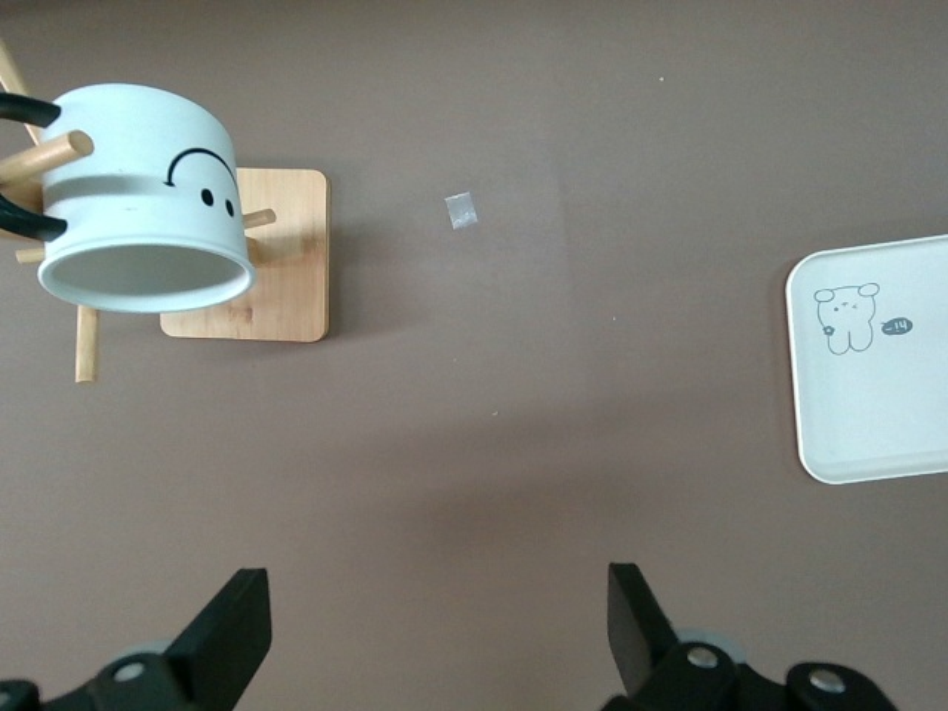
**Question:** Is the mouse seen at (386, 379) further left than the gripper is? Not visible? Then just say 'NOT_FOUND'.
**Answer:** NOT_FOUND

